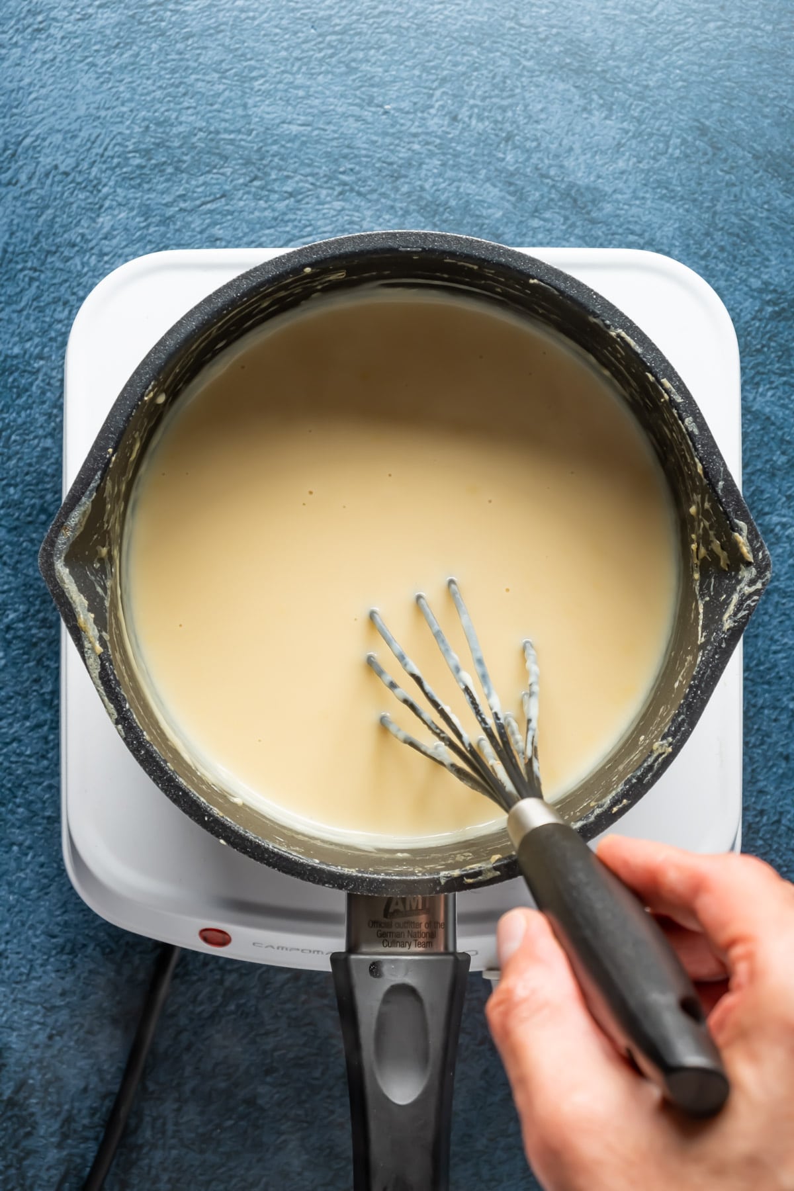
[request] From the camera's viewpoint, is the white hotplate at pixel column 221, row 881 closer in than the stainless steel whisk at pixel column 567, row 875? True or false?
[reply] False.
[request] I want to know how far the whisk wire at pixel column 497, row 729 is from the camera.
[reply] 45.2 centimeters.
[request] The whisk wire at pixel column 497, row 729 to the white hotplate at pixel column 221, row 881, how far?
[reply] 10.2 centimeters.
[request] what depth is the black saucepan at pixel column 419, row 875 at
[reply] 42.1 centimeters.
